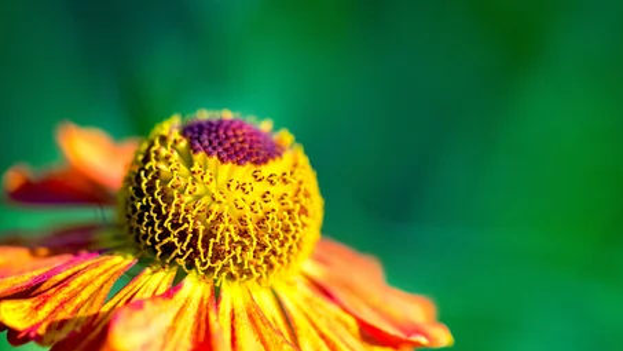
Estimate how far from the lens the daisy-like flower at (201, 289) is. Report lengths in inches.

I'd say 4.6 inches.

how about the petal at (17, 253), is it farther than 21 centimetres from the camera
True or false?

False.

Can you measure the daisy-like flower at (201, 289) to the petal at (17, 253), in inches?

It's about 0.8 inches.

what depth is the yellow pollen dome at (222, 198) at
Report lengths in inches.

Close to 4.6 inches.

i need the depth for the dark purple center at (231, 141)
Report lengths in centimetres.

Close to 11.9 centimetres.

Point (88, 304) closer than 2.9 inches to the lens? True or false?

False.

